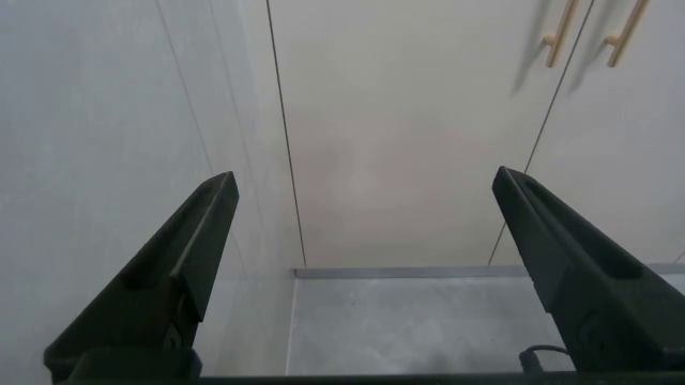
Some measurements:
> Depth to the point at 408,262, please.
752 millimeters.
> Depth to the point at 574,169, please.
582 millimeters.
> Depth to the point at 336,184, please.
591 millimeters.
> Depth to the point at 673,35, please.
441 millimeters.
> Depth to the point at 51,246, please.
148 millimeters.
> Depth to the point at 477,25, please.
426 millimeters.
